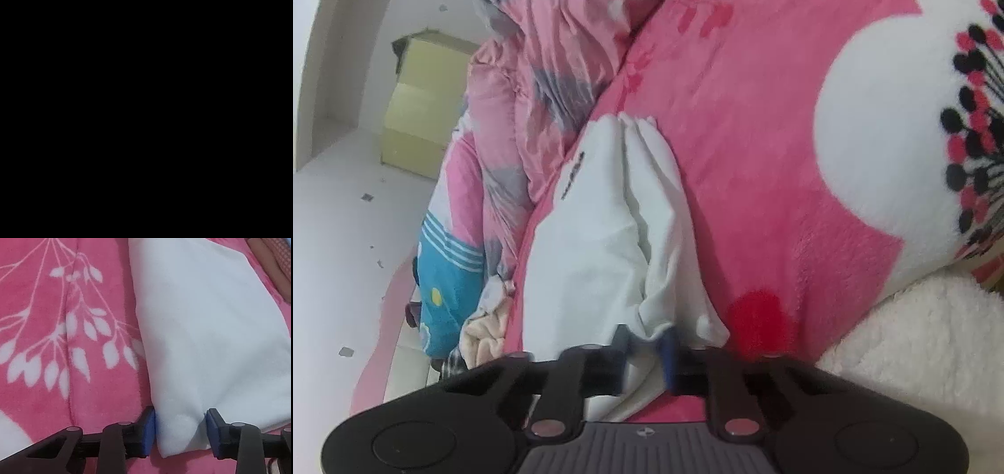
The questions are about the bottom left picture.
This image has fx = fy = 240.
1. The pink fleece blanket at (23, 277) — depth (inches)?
7.1 in.
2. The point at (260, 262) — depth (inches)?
22.1 in.
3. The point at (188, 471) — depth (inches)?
6.1 in.
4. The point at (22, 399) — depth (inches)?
5.2 in.
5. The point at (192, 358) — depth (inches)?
6.1 in.
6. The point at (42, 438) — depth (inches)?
5.0 in.
